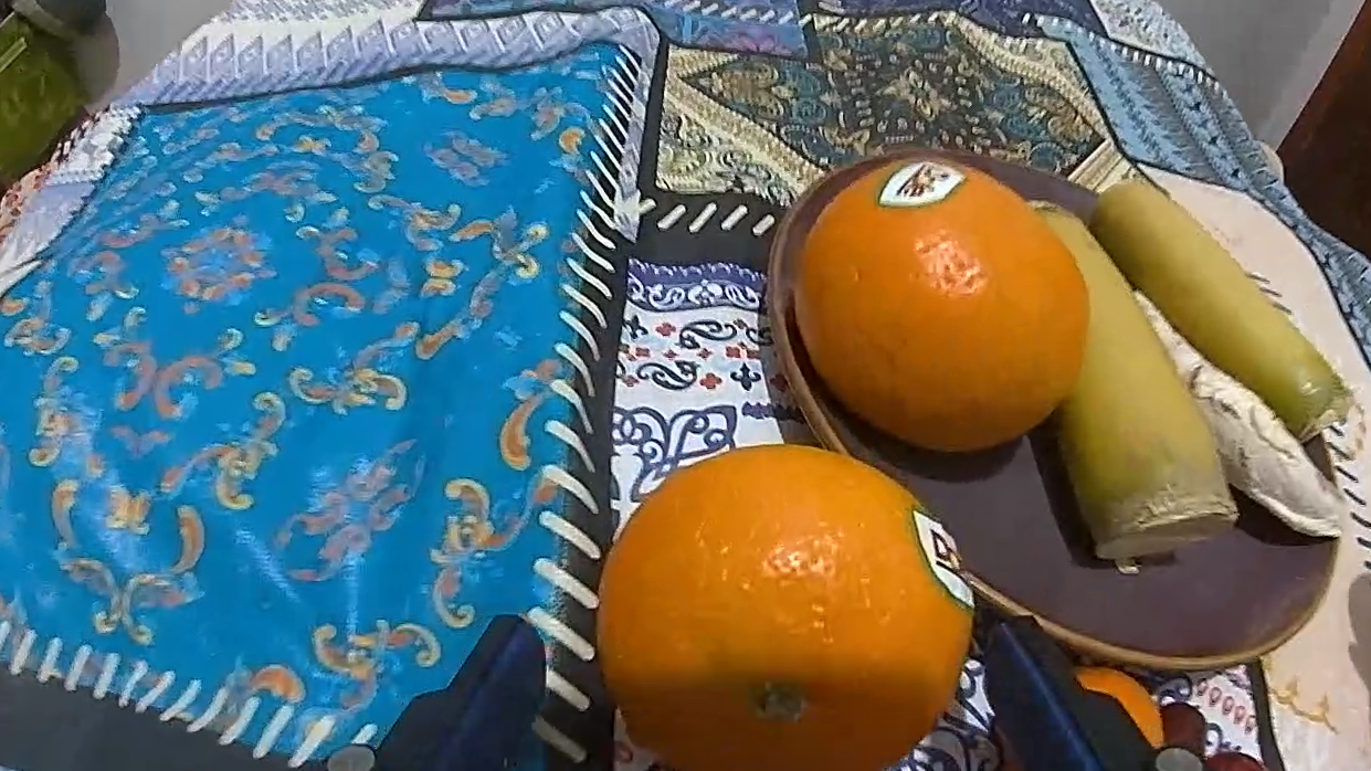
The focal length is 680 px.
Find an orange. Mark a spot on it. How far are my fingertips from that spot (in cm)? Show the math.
Where the fingertips would meet: pixel (767, 622), depth ≈ 13.1 cm
Orange: pixel (787, 612), depth ≈ 9.0 cm
Forward = object depth − fingertip depth = 9.0 − 13.1 = -4.1 cm
Right of the fingertips ≈ 0.3 cm
Down from the fingertips ≈ -1.2 cm
Distance = √(forward² + right² + down²) = √((-4.1)² + 0.3² + (-1.2)²) = 4.3 cm
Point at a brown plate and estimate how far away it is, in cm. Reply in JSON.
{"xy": [1204, 608], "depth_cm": 13.8}
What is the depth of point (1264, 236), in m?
0.266
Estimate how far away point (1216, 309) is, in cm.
18.0
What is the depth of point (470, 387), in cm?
14.6
